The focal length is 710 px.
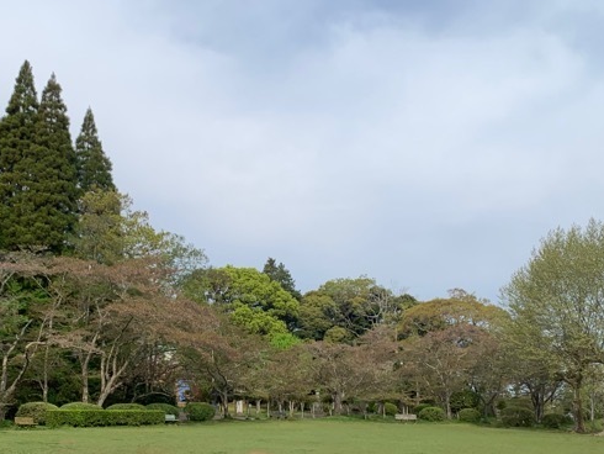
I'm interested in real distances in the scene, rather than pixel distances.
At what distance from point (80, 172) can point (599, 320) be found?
93.8ft

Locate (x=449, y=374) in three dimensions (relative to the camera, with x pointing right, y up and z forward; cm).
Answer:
(830, -842, 4024)

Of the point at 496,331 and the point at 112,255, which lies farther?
the point at 496,331

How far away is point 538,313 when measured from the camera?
3341 cm

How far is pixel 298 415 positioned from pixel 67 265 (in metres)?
21.7

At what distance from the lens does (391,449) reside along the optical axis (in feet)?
59.9

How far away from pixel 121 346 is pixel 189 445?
13026 mm

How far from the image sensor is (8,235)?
33.9 meters

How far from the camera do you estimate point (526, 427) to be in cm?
3721

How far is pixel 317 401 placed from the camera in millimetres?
43093

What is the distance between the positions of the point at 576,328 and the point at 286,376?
14409 millimetres

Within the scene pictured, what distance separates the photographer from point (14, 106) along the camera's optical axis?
36391 mm

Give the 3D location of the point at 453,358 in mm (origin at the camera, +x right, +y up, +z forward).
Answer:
(8409, -7431, 39883)

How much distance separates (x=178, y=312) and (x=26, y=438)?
10133 mm

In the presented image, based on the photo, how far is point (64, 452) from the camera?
15442 millimetres

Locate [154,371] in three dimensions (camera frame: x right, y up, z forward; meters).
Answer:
(-7.22, -7.12, 33.83)

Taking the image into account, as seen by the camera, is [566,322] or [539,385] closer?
[566,322]

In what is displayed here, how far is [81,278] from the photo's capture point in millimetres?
27997

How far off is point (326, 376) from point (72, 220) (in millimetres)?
16502

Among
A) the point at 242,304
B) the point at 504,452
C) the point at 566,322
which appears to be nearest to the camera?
the point at 504,452

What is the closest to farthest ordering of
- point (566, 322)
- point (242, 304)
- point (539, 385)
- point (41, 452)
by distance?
point (41, 452), point (566, 322), point (539, 385), point (242, 304)

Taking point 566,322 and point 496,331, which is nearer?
point 566,322

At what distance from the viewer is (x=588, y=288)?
3226 centimetres
